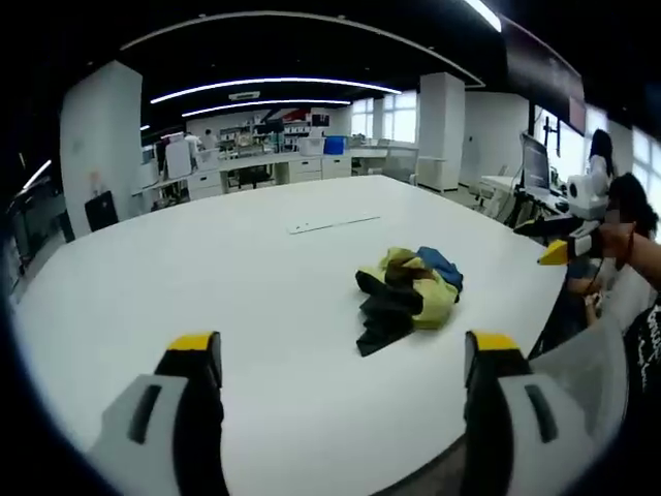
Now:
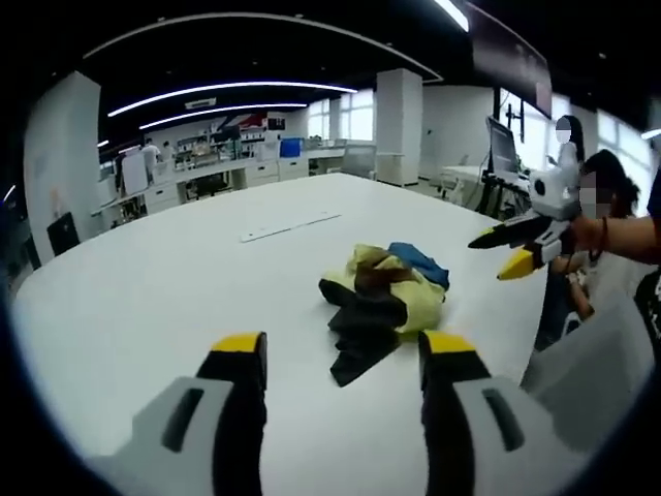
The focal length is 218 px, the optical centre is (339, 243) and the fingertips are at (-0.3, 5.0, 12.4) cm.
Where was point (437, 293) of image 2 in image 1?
[451, 293]
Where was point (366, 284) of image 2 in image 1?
[393, 278]
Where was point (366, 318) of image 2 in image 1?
[391, 305]
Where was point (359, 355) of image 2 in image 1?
[382, 334]
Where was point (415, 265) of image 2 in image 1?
[437, 267]
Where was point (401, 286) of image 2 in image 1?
[421, 283]
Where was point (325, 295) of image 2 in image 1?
[360, 284]
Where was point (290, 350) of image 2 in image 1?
[325, 325]
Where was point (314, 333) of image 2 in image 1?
[345, 313]
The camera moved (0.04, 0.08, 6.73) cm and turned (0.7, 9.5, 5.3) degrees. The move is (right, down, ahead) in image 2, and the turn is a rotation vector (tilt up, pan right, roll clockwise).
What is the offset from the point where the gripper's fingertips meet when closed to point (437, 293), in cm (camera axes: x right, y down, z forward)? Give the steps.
In image 1: (451, 293)
Lens distortion: too large to triangulate
Estimated depth ≈ 26.2 cm
Right of the camera ≈ 12.9 cm
Down from the camera ≈ 6.7 cm
Offset = (right, down, depth) − fingertips = (12.9, 6.7, 26.2) − (-0.3, 5.0, 12.4) = (13.2, 1.7, 13.8) cm
Between the fingers? no
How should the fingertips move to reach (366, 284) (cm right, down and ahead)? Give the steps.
In image 1: (393, 278)
Lens distortion: small
With the camera's turn undone = (393, 278) rotated by (-0.7, -9.5, -5.3) degrees = (359, 276)
Shift in y = 276 − 284 = -8 px, too small to triangulate
Estimated depth ≈ 27.2 cm
Right of the camera ≈ 3.3 cm
Down from the camera ≈ 5.3 cm
Offset = (right, down, depth) − fingertips = (3.3, 5.3, 27.2) − (-0.3, 5.0, 12.4) = (3.6, 0.3, 14.8) cm
Between the fingers? no
